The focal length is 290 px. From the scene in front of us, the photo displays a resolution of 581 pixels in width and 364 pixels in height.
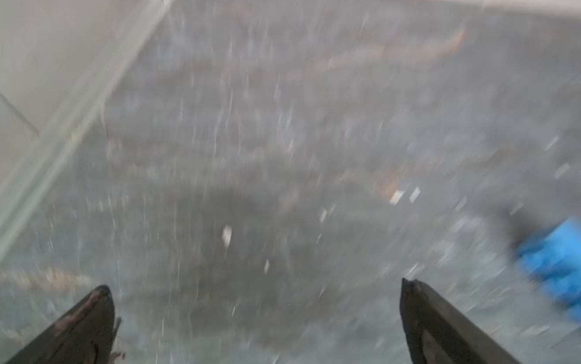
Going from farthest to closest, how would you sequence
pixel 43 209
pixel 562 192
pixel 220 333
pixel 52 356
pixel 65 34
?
pixel 65 34, pixel 562 192, pixel 43 209, pixel 220 333, pixel 52 356

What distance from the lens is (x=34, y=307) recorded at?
182mm

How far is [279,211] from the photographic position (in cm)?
22.4

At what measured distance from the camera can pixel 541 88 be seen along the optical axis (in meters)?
0.301

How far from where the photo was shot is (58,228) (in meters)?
0.203

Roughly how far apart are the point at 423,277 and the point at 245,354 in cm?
12.3

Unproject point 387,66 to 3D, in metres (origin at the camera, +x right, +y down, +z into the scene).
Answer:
(0.098, -0.112, 0.300)

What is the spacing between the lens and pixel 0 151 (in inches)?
9.86

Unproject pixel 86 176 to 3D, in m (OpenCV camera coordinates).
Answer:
(-0.165, -0.004, 0.222)

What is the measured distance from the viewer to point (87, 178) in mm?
221

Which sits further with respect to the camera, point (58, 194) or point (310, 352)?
point (58, 194)

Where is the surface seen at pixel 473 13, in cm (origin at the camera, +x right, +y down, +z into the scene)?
(21.6, -18.9, 35.2)

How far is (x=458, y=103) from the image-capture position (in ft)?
0.935

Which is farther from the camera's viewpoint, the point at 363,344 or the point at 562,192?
the point at 562,192

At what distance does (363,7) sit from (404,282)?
29.2 cm

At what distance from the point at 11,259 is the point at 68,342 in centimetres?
18.3

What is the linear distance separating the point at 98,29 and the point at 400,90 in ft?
1.190

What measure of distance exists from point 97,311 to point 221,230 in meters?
0.129

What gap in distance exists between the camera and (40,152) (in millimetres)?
277

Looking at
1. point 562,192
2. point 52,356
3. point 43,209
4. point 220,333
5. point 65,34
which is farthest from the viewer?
point 65,34

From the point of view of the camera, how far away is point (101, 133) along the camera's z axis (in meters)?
0.239

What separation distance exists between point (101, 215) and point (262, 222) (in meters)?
0.120

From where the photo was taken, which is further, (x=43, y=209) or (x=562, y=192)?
(x=562, y=192)
